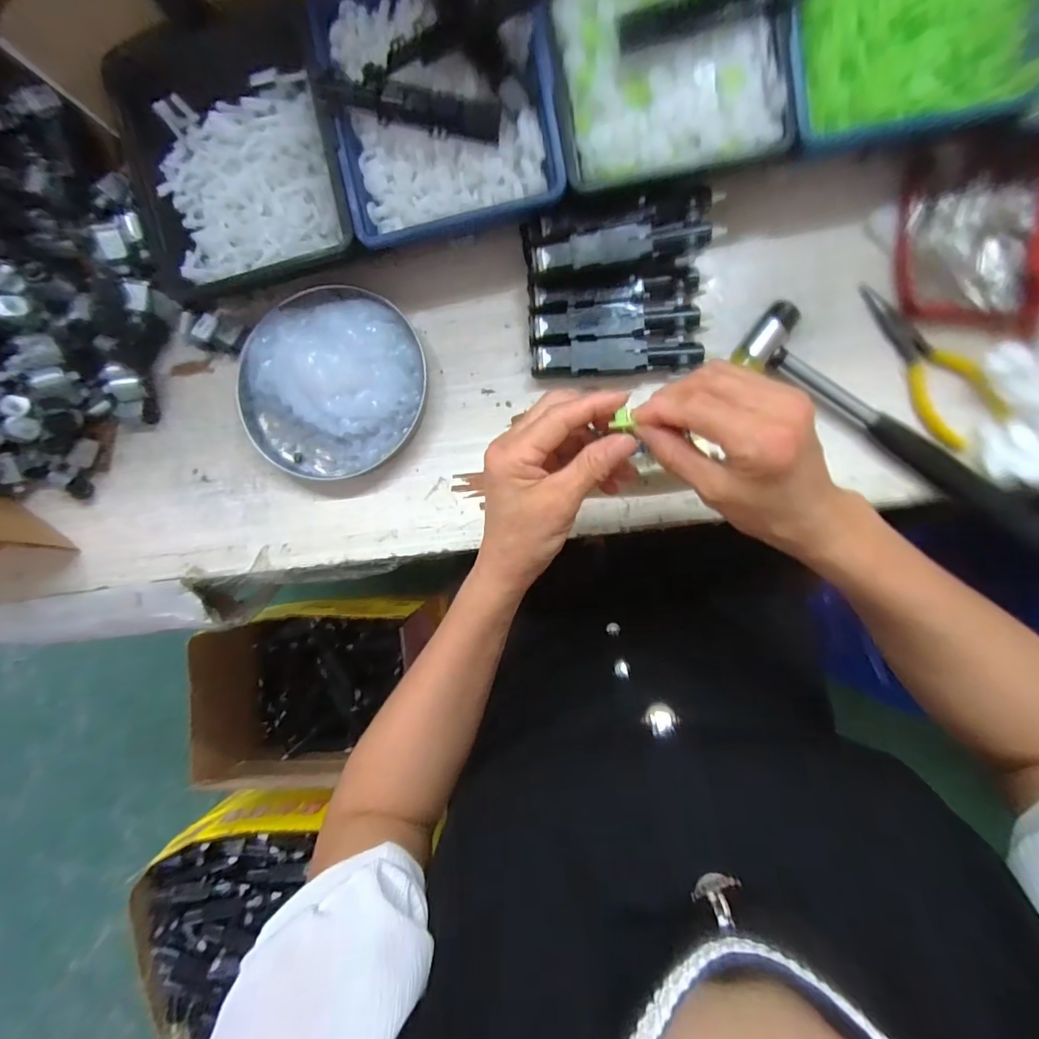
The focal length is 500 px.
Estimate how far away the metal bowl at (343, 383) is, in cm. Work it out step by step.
Endpoints: (331, 285), (331, 481)
Actual size ≈ 14.7 cm
Size in pixels = 481 − 285 = 196 px
Distance from the camera = focal length × actual size ÷ size in pixels = 500 × 14.7 ÷ 196 = 37.5 cm
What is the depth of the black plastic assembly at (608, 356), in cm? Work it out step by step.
Endpoints: (531, 361), (704, 353)
Actual size ≈ 12.6 cm
Size in pixels = √((704 − 531)² + (361 − 353)²) = 173 px
Distance from the camera = focal length × actual size ÷ size in pixels = 500 × 12.6 ÷ 173 = 36.4 cm
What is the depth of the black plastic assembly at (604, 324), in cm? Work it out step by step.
Endpoints: (528, 328), (701, 315)
Actual size ≈ 12.6 cm
Size in pixels = √((701 − 528)² + (328 − 315)²) = 173 px
Distance from the camera = focal length × actual size ÷ size in pixels = 500 × 12.6 ÷ 173 = 36.4 cm
